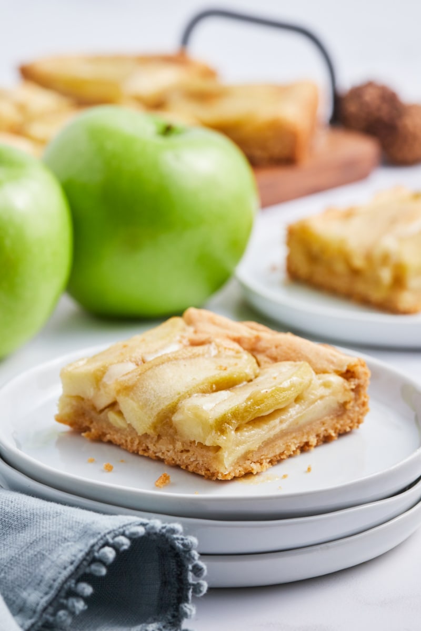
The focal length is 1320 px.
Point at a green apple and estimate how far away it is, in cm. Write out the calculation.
Location: (150, 210)
Edge pixels: (103, 106), (193, 305)
Size in the image = √((193 − 103)² + (305 − 106)²) = 218 px
True size ≈ 8.2 cm
Distance = focal length × true size / size in the image = 1320 × 8.2 / 218 = 49.7 cm
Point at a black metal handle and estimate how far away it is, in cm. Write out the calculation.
Location: (273, 25)
Edge pixels: (201, 11), (334, 69)
Size in the image = √((334 − 201)² + (69 − 11)²) = 145 px
True size ≈ 8.3 cm
Distance = focal length × true size / size in the image = 1320 × 8.3 / 145 = 75.6 cm
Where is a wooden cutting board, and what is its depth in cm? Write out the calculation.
Location: (320, 166)
Edge pixels: (259, 190), (378, 144)
Size in the image = √((378 − 259)² + (190 − 144)²) = 128 px
True size ≈ 6.6 cm
Distance = focal length × true size / size in the image = 1320 × 6.6 / 128 = 68.1 cm
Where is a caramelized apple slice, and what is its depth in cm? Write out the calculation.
Location: (180, 380)
Edge pixels: (120, 406), (249, 353)
Size in the image = √((249 − 120)² + (406 − 353)²) = 139 px
True size ≈ 4.2 cm
Distance = focal length × true size / size in the image = 1320 × 4.2 / 139 = 39.9 cm
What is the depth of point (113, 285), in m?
0.496
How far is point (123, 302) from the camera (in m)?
0.501
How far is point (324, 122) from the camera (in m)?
0.756
